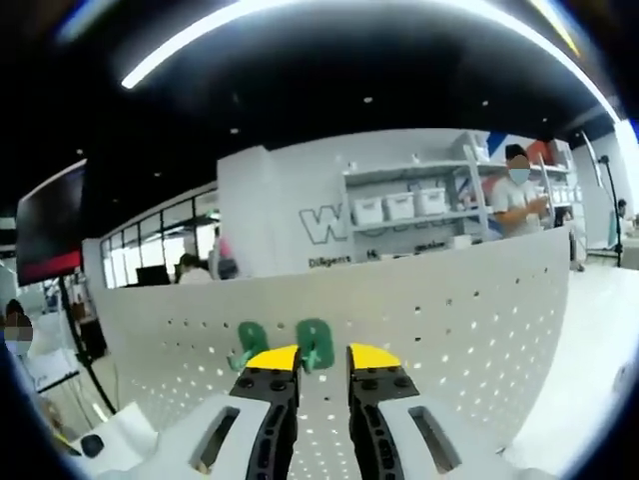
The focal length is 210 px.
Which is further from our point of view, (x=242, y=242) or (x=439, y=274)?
(x=242, y=242)

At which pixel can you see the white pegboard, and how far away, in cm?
(449, 301), 13.7 cm

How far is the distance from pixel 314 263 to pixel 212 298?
2569mm

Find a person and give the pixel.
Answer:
(516,195)

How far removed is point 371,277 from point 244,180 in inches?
111.78

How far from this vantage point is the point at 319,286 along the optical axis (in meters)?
0.148

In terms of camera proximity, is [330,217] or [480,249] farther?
[330,217]

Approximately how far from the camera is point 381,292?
0.143 meters

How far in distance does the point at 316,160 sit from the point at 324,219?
0.816 metres

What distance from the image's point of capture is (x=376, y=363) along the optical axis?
3.24 inches

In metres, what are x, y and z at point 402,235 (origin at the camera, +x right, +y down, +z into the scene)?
(0.981, -0.149, 2.482)

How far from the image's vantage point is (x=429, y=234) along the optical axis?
7.997 ft

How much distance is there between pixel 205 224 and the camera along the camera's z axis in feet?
11.048

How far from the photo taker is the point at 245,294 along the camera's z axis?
0.511ft

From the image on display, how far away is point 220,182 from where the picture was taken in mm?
2616

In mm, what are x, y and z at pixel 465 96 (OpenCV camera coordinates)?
(1813, -1922, 1702)

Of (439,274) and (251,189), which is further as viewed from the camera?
(251,189)

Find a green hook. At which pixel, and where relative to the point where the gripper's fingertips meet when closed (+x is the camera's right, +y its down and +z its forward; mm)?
(314, 342), offset (-18, 16, 21)

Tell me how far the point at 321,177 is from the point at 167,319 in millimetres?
2690

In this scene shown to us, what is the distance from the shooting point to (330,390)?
15.1 cm
